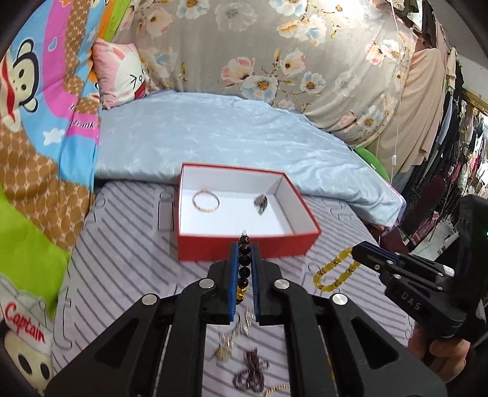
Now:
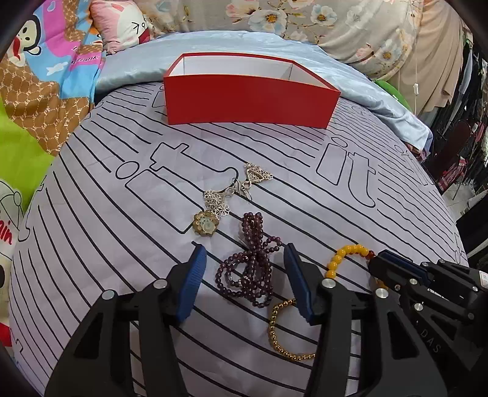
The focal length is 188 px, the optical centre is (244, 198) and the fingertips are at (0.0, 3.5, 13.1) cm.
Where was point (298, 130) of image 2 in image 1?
[282, 264]
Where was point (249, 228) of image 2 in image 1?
[250, 358]
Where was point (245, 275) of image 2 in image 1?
[250, 380]
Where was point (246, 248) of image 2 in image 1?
[248, 366]
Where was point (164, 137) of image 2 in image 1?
[178, 279]
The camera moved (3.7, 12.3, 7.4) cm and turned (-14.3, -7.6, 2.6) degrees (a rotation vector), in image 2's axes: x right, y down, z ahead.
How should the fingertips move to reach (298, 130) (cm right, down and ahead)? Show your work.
In image 1: (282, 264)
Lens distortion: too large to triangulate
Estimated depth: about 23.6 cm
Right of the camera: about 7.4 cm
Down from the camera: about -9.2 cm
From the fingertips = (right, down, depth) - fingertips = (7.4, -9.2, 23.6) - (0.0, 3.5, 13.1) = (7.4, -12.7, 10.5) cm
Would closing now pinch that exact spot? no
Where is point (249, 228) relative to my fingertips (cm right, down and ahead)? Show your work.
In image 1: (250, 358)
Lens distortion: too large to triangulate
Estimated depth: about 13.3 cm
Right of the camera = (x - centre x) * depth / focal length = (249 - 244) * 13.3 / 188 = 0.4 cm
Down from the camera = (y - centre y) * depth / focal length = (228 - 198) * 13.3 / 188 = 2.1 cm
From the fingertips = (right, down, depth) - fingertips = (0.4, 2.1, 13.3) - (0.0, 3.5, 13.1) = (0.4, -1.4, 0.2) cm
Would closing now pinch that exact spot? maybe
